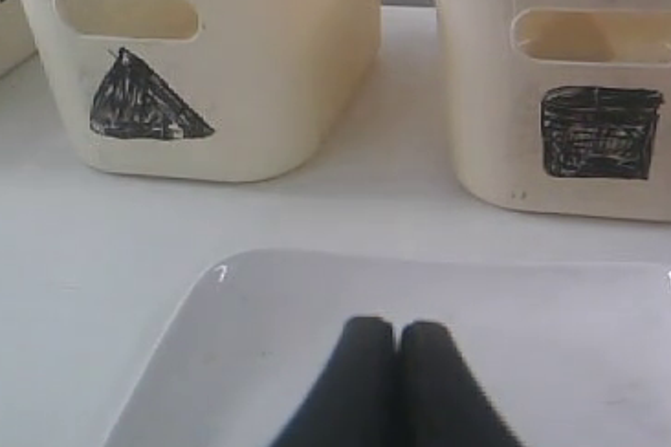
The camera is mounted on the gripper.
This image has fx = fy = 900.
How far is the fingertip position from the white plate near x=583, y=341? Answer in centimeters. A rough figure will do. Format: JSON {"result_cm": 27}
